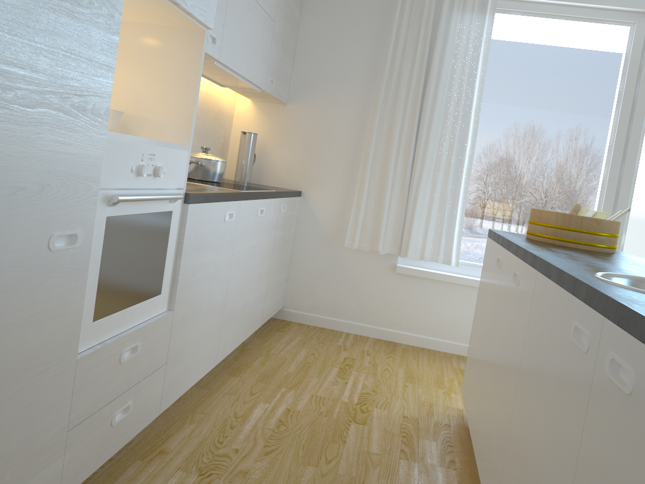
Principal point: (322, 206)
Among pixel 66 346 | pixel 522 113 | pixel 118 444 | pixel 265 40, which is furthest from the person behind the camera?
pixel 522 113

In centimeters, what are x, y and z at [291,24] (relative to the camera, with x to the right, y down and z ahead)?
(-21, -124, 381)

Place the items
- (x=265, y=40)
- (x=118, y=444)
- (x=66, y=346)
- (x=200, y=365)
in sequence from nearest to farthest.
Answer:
(x=66, y=346)
(x=118, y=444)
(x=200, y=365)
(x=265, y=40)

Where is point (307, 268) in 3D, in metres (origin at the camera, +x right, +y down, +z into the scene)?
(-0.11, 0.44, 4.04)

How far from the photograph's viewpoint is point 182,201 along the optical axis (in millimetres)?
2057

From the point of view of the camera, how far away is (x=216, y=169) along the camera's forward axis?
3172 millimetres

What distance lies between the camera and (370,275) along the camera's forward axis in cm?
397

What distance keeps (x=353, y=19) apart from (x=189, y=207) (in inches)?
93.8

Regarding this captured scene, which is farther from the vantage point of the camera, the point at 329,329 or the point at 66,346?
the point at 329,329

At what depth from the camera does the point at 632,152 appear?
12.2ft

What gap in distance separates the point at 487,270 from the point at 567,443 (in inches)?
60.7

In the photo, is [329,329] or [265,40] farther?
[329,329]

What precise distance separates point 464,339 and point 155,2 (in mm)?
3039

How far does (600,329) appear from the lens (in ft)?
3.49

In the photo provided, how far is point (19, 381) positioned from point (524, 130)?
11.3 feet

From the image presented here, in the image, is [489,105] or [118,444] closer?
[118,444]

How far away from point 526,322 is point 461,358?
2.26 meters

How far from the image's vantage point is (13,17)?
1.08 metres

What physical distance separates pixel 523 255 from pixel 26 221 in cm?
149

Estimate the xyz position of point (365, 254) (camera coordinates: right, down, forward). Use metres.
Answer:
(0.31, 0.34, 3.97)

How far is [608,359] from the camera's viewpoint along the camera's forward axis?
995 millimetres

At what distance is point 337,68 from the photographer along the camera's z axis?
3.96 meters

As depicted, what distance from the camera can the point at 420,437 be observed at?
98.0 inches
